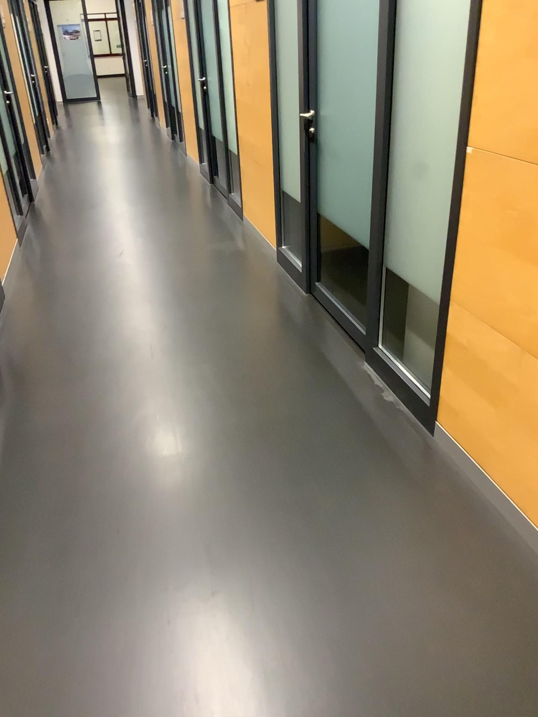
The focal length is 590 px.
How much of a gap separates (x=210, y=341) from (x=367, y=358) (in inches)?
32.1

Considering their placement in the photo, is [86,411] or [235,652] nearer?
[235,652]

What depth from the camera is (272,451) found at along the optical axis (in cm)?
227

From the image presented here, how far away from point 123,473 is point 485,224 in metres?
1.50

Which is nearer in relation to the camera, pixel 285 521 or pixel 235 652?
pixel 235 652

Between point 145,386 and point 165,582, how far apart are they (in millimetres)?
1139

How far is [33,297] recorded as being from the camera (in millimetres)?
3768

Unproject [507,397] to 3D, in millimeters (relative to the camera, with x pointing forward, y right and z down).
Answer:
(1797, 723, 142)

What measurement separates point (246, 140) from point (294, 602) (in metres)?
3.55

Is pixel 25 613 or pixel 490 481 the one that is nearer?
pixel 25 613

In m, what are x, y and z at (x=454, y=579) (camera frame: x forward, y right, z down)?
(1.70, 0.53, 0.65)

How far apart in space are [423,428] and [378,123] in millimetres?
1210

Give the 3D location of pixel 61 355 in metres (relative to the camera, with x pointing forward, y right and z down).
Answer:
(3.03, -1.05, 0.03)

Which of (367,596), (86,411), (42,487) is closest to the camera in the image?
(367,596)

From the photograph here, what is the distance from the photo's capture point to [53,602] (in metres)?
1.69

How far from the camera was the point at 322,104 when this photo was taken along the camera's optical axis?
9.99 feet

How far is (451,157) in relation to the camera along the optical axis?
6.05ft

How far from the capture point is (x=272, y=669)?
1.48 metres

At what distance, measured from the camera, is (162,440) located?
7.74 feet

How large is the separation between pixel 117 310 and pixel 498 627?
261 cm

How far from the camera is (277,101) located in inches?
142

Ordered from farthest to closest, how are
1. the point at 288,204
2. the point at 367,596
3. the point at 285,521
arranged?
the point at 288,204 → the point at 285,521 → the point at 367,596

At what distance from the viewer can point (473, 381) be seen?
1962mm
